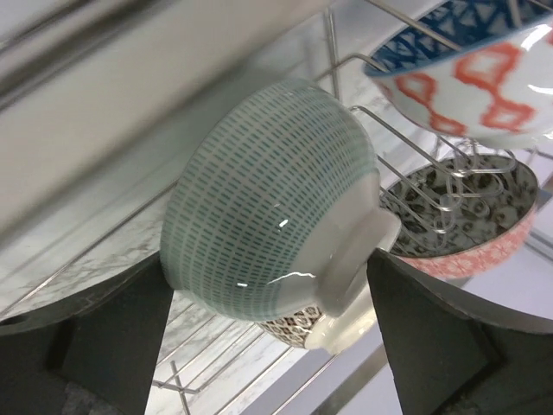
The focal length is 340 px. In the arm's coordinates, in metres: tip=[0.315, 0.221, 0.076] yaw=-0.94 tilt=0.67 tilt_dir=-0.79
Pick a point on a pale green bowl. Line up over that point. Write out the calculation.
Pale green bowl: pixel (268, 194)
Going straight down, the gripper lands at: (270, 255)
Error right in the picture ≈ -0.007 m
Error up in the picture ≈ 0.046 m
Picture right, in the arm's axes = (cos(yaw), sin(yaw)) = (cos(-0.94), sin(-0.94)) = (0.590, -0.808)
Picture up, in the arm's axes = (-sin(yaw), cos(yaw)) = (0.808, 0.590)
Move = error right * picture right + error up * picture up = -0.007 * (0.590, -0.808) + 0.046 * (0.808, 0.590) = (0.033, 0.033) m
Target = tip + move = (0.315, 0.221) + (0.033, 0.033) = (0.348, 0.254) m
Distance to move = sqrt(0.033^2 + 0.033^2) = 0.047 m
Lined up already (within 0.02 m)? 0.047 >= 0.02, so no
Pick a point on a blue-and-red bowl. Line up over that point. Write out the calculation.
Blue-and-red bowl: pixel (467, 78)
Going straight down, the gripper lands at: (270, 255)
Error right in the picture ≈ 0.056 m
Error up in the picture ≈ 0.074 m
Picture right, in the arm's axes = (cos(yaw), sin(yaw)) = (cos(-0.94), sin(-0.94)) = (0.590, -0.808)
Picture up, in the arm's axes = (-sin(yaw), cos(yaw)) = (0.808, 0.590)
Move = error right * picture right + error up * picture up = 0.056 * (0.590, -0.808) + 0.074 * (0.808, 0.590) = (0.093, -0.002) m
Target = tip + move = (0.315, 0.221) + (0.093, -0.002) = (0.408, 0.219) m
Distance to move = sqrt(0.093^2 + (-0.002)^2) = 0.093 m
Lined up already (within 0.02 m)? 0.093 >= 0.02, so no
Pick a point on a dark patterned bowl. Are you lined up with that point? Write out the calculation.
Dark patterned bowl: pixel (458, 216)
Going straight down, the gripper lands at: (270, 255)
Error right in the picture ≈ 0.164 m
Error up in the picture ≈ -0.064 m, after correcting for the viewing angle (in raw pixels, the point is above the landing spot)
Picture right, in the arm's axes = (cos(yaw), sin(yaw)) = (cos(-0.94), sin(-0.94)) = (0.590, -0.808)
Picture up, in the arm's axes = (-sin(yaw), cos(yaw)) = (0.808, 0.590)
Move = error right * picture right + error up * picture up = 0.164 * (0.590, -0.808) + (-0.064) * (0.808, 0.590) = (0.045, -0.170) m
Target = tip + move = (0.315, 0.221) + (0.045, -0.170) = (0.360, 0.051) m
Distance to move = sqrt(0.045^2 + (-0.170)^2) = 0.176 m
Lined up (within 0.02 m)? 0.176 >= 0.02, so no
